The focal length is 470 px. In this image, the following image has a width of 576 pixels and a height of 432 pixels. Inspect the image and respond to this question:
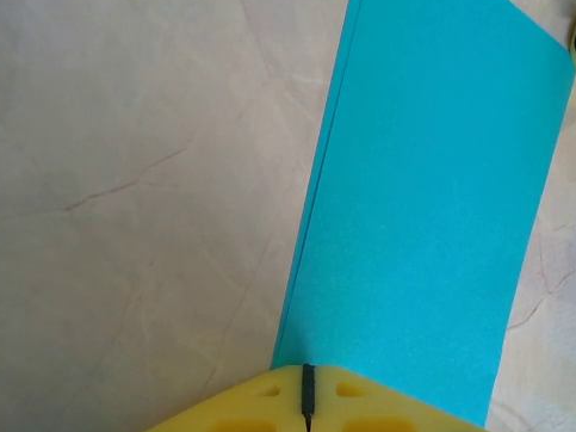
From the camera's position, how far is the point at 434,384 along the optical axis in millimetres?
131

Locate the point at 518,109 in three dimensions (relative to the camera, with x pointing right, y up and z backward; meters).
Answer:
(0.060, 0.028, -0.119)

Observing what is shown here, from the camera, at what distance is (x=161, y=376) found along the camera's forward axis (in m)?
0.072

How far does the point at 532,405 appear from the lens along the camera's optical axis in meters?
0.197

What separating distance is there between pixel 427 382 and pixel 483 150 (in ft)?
0.212

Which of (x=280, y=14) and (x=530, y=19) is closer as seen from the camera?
(x=280, y=14)

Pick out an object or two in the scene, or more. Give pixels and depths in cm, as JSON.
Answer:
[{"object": "sheet", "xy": [431, 190], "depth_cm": 10.4}]

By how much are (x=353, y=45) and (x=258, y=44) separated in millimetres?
19

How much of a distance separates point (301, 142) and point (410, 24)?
0.106 ft

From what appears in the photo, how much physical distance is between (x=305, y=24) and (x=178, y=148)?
0.028m

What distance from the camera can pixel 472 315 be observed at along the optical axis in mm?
134

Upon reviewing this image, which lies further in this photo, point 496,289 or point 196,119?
point 496,289

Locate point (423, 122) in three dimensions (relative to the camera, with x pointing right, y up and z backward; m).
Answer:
(0.028, 0.019, -0.096)

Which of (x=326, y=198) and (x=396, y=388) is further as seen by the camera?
(x=396, y=388)

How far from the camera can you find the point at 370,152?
88 mm

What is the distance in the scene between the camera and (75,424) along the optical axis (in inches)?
2.58

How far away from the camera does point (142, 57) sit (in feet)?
0.189

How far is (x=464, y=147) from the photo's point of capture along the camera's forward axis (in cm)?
10.8
